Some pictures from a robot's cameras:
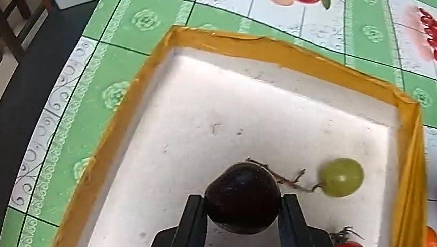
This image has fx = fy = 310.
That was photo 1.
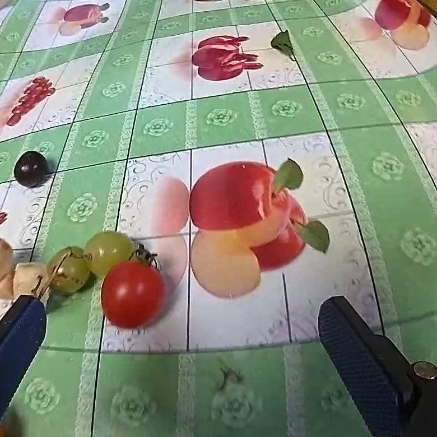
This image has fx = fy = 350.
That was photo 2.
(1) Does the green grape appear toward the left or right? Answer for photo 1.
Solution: Right
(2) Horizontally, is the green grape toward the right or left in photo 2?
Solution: Left
